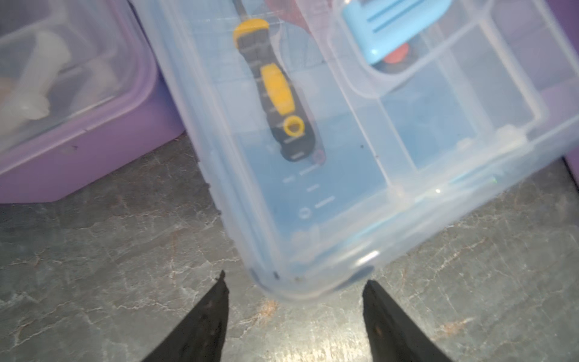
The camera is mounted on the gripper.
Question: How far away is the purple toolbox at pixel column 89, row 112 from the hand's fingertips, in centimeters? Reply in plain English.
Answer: From the fingertips, the distance to the purple toolbox at pixel column 89, row 112 comes to 13.7 centimeters.

